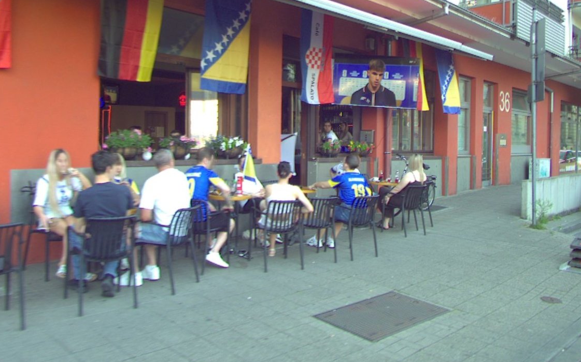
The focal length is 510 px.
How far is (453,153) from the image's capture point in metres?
13.2

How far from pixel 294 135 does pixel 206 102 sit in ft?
6.35

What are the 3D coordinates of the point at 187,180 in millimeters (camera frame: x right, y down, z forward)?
(-1052, -7, 5191)

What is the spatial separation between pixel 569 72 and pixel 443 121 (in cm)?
842

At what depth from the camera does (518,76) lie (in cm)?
1644

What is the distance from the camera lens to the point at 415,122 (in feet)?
41.2

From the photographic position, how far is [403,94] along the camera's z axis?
396 inches

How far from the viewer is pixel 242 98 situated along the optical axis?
8.31 meters

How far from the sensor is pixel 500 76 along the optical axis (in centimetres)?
1535

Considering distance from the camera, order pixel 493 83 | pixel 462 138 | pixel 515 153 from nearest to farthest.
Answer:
pixel 462 138
pixel 493 83
pixel 515 153

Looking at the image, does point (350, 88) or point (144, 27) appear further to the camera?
point (350, 88)

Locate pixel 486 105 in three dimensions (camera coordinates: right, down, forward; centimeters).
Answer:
(549, -206, 1484)

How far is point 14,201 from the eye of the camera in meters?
5.42

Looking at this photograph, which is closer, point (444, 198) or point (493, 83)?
point (444, 198)

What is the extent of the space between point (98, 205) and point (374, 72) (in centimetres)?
697

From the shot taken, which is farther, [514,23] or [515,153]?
[515,153]

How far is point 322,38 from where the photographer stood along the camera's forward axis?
873 centimetres

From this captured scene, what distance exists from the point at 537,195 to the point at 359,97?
410cm

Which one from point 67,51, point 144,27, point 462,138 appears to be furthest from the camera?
point 462,138

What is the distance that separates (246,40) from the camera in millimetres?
7390

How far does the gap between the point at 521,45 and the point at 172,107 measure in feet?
32.1

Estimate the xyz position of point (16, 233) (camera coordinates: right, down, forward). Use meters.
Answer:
(-2.98, 0.55, 5.46)

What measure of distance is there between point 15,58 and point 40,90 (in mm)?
412
